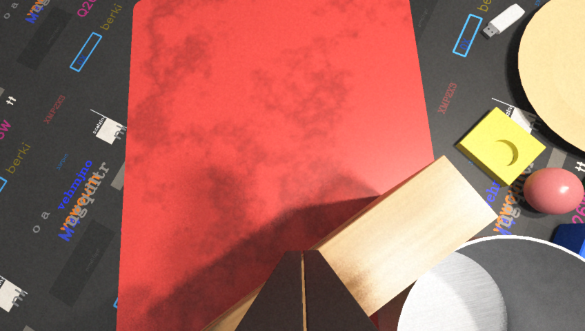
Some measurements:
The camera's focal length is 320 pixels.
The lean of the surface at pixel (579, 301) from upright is 4°.
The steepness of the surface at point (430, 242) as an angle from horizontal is 0°.
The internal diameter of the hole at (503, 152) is 28 mm.
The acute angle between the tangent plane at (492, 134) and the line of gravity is 90°.
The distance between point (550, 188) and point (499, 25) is 191 mm.
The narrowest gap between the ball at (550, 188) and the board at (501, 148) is 7 mm.
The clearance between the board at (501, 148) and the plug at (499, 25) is 85 mm.
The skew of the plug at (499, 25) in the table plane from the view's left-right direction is 37°.
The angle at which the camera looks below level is 77°.
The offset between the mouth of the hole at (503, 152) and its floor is 7 mm.
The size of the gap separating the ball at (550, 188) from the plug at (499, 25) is 155 mm.
